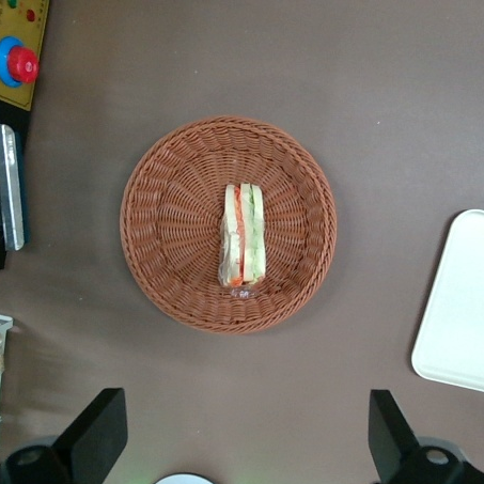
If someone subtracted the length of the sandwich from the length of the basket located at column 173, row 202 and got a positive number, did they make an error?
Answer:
no
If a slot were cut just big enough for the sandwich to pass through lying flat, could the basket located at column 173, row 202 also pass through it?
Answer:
no
